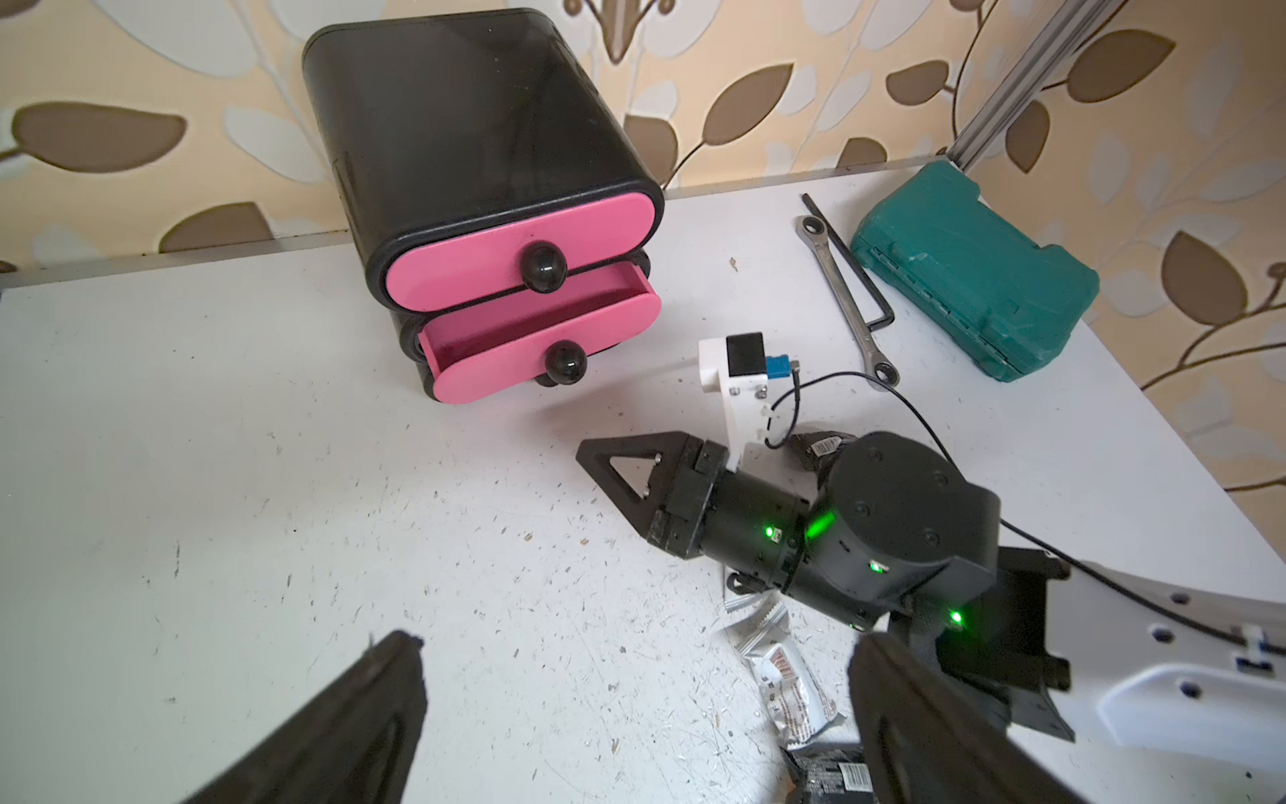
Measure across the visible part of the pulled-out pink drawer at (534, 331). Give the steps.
Real span ~ 17.6 cm
Edges: (428, 367), (654, 292)
Span in pixels = sqrt((654 - 428)**2 + (367 - 292)**2) = 238 px
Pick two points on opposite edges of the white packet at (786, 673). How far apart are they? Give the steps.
Real span ~ 3.9 cm
Edges: (759, 687), (805, 664)
Span in pixels = sqrt((805 - 759)**2 + (687 - 664)**2) = 51 px
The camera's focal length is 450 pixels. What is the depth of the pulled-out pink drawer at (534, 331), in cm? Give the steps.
Distance from the camera = focal length * real span / span in pixels = 450 * 17.6 / 238 = 33.3 cm
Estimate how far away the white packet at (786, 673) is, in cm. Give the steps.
Distance from the camera = focal length * real span / span in pixels = 450 * 3.9 / 51 = 34.4 cm
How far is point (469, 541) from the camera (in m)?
0.354
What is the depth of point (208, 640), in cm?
30.3
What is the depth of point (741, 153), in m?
0.577
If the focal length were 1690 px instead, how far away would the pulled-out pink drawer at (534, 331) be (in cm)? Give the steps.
Distance from the camera = focal length * real span / span in pixels = 1690 * 17.6 / 238 = 125.0 cm
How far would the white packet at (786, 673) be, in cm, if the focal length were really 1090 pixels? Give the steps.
Distance from the camera = focal length * real span / span in pixels = 1090 * 3.9 / 51 = 83.4 cm
